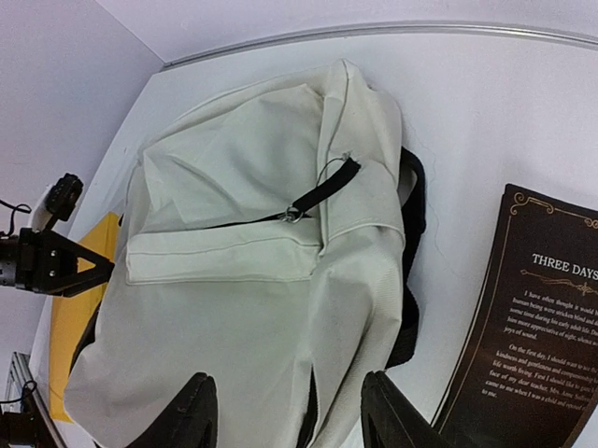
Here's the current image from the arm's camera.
> Looking at this photo, what's the depth of pixel x=387, y=425? Report lengths in m. Just the number.
0.067
> i need the depth for pixel x=166, y=289
Report lengths in m. Just the number.
0.271
> What's the z-distance of pixel x=290, y=248 from the camera? Report lengths in m. Just the number.
0.214
> For this image, is pixel x=481, y=402 less than 0.085 m away from the camera? Yes or no?
No
